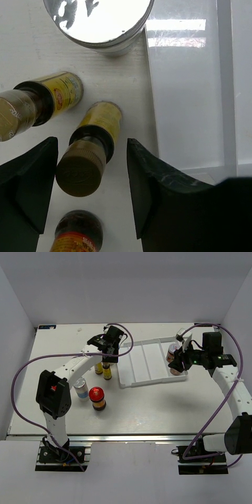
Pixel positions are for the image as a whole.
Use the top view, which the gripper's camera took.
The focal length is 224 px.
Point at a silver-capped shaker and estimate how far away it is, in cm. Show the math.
Pixel: (98, 7)
Opposite edges: (50, 17), (148, 17)
Apparent size = 148 − 50 = 98 px
True size ≈ 5.1 cm
Depth = focal length × true size ÷ apparent size = 224 × 5.1 ÷ 98 = 11.7 cm
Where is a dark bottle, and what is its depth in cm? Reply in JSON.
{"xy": [78, 235], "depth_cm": 26.8}
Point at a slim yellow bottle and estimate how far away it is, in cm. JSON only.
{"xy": [92, 135], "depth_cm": 16.1}
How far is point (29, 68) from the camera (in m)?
0.275
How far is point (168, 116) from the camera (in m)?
0.264
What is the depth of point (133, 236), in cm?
31.1
